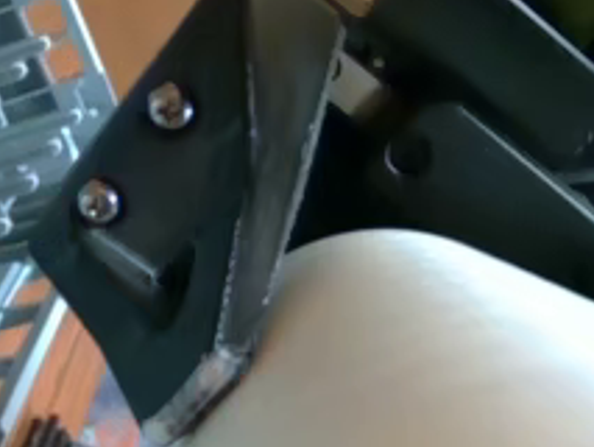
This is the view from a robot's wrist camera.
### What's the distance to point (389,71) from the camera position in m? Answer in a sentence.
From where the picture was taken, point (389,71) is about 0.179 m away.

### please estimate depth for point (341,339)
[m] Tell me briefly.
The image puts point (341,339) at a depth of 0.095 m.

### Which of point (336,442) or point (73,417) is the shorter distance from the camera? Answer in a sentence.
Point (336,442) and point (73,417) differ in depth, and the closer of them is point (336,442).

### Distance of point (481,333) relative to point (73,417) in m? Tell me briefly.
As the crow flies, point (73,417) to point (481,333) is 0.632 m.

